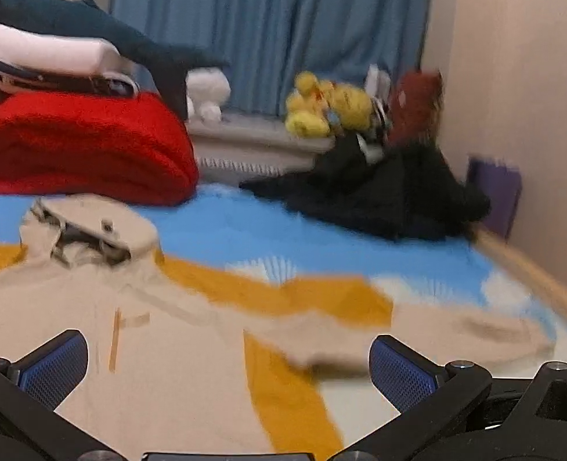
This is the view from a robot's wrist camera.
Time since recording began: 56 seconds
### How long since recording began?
56 seconds

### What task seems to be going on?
Handling or folding clothes

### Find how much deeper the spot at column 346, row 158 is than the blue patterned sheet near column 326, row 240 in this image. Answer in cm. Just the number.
28.2

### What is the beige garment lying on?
On the bed

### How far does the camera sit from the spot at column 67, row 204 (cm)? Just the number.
82.6

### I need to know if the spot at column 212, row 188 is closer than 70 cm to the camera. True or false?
false

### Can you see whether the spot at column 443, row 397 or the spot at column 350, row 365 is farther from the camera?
spot at column 350, row 365

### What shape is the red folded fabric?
It is a thick, rounded bundle.

